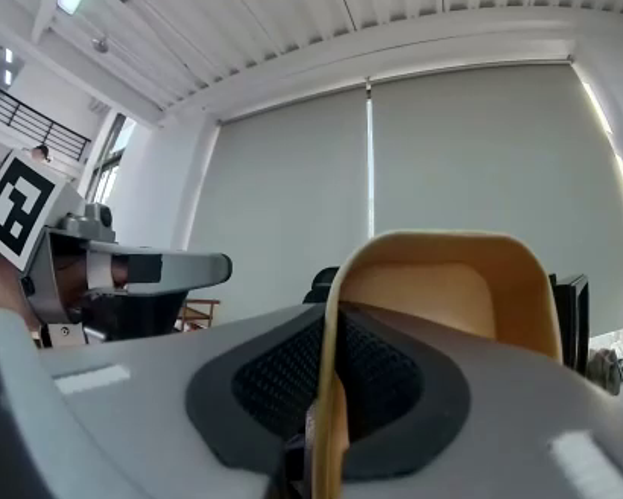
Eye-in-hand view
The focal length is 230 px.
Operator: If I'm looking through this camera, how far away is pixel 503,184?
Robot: It's about 103.2 centimeters away.
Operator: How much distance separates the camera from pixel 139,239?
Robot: Maybe 229.7 centimeters.
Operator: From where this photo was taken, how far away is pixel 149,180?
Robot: It's about 242.3 centimeters away.
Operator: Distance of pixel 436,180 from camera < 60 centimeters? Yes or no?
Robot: no
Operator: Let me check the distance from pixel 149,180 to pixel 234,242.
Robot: Looks like 158.3 centimeters.
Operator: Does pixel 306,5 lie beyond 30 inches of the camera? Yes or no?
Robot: yes
